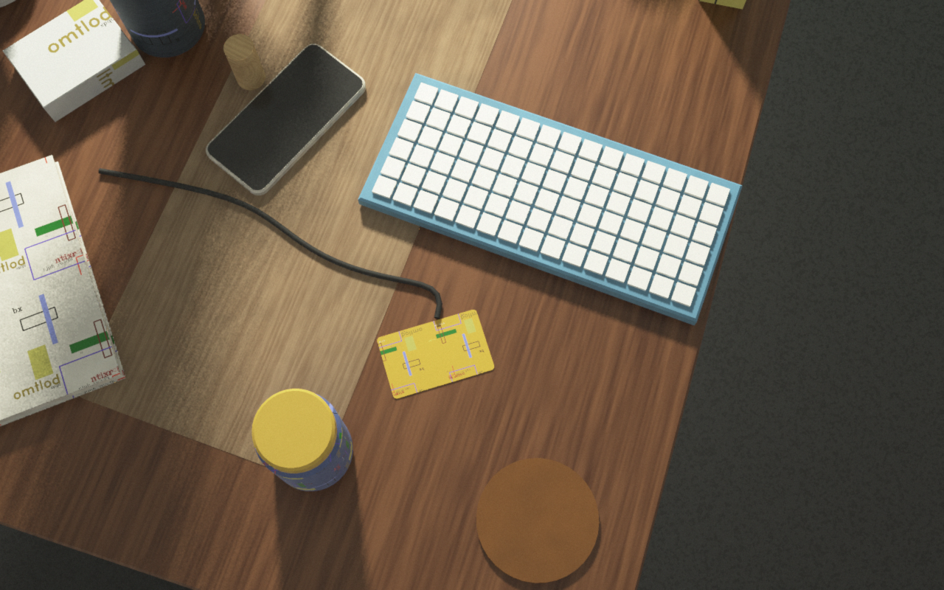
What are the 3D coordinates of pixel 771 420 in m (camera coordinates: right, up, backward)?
(0.484, -0.203, -1.697)

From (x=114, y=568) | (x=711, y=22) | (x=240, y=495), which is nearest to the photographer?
(x=240, y=495)

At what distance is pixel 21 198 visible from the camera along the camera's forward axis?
0.891 m

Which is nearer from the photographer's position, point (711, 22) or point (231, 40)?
point (231, 40)

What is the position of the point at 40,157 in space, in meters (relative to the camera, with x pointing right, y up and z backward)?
(-0.378, 0.121, -0.919)

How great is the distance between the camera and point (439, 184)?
890mm

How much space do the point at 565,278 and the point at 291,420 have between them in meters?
0.266

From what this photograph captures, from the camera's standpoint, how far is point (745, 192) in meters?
1.820

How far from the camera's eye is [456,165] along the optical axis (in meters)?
0.896

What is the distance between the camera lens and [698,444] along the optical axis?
66.38 inches

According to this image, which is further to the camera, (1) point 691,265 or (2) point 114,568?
(2) point 114,568

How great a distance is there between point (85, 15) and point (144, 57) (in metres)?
0.061

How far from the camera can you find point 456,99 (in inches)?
36.06

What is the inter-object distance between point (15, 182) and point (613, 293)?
51.7 centimetres

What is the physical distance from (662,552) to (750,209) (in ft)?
1.980

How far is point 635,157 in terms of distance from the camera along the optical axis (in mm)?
897

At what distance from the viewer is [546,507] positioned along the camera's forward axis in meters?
0.820
